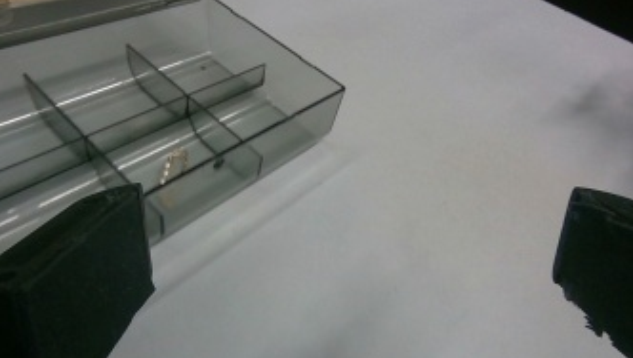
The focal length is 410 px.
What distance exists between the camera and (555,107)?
0.361 m

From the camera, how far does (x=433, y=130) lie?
30.0cm

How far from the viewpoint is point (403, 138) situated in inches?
11.27

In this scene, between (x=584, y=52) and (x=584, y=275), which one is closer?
(x=584, y=275)

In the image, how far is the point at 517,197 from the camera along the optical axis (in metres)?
0.271

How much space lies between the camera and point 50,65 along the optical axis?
0.225m

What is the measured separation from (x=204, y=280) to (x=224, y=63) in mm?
166

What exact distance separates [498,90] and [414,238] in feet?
0.655

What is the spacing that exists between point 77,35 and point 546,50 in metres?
0.435

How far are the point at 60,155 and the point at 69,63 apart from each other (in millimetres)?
72

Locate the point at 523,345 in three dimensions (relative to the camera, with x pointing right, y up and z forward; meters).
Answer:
(0.100, -0.081, 0.199)

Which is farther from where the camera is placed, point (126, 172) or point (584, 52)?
point (584, 52)

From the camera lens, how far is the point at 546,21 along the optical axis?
496 millimetres

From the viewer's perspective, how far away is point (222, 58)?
0.289 meters

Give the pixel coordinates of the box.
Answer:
[126, 119]

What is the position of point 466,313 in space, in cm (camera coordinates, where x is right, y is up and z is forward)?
(7.4, -6.7, 20.4)

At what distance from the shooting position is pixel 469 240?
0.237 metres

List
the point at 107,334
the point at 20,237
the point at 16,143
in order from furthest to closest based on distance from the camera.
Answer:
1. the point at 16,143
2. the point at 20,237
3. the point at 107,334
